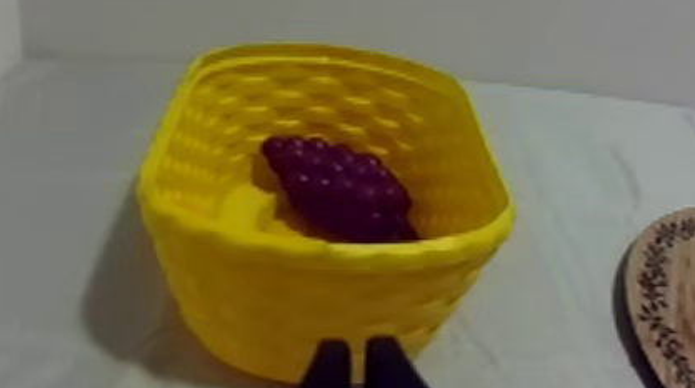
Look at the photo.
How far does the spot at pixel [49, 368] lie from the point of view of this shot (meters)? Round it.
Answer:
about 0.33 m
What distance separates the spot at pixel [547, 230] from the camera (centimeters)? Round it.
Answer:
about 47 cm
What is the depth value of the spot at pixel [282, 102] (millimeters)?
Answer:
about 464 mm
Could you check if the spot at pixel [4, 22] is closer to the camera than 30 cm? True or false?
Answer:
false
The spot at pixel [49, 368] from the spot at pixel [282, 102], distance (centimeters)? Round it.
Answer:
about 25 cm
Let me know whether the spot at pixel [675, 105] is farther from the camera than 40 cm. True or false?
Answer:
true
